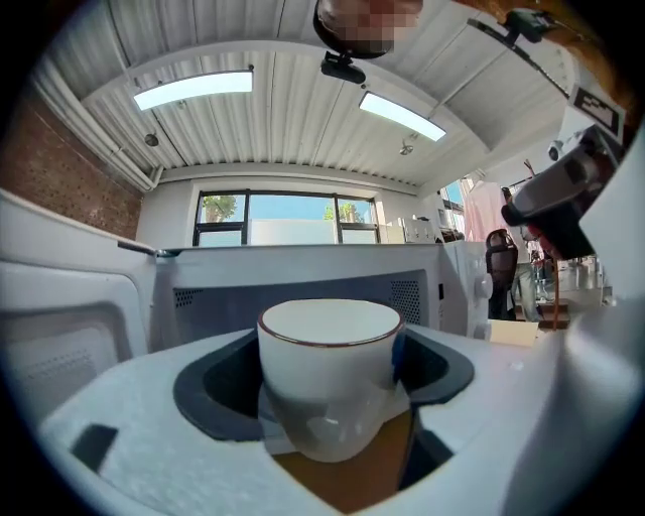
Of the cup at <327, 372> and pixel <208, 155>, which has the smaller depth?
The cup at <327, 372>.

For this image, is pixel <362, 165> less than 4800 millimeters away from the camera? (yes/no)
Yes.

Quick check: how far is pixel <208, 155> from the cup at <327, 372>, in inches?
137.3 inches.

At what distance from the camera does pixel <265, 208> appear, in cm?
266.2 centimeters.

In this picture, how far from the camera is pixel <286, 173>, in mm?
2419 millimeters.

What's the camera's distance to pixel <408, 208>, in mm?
2834 millimeters.

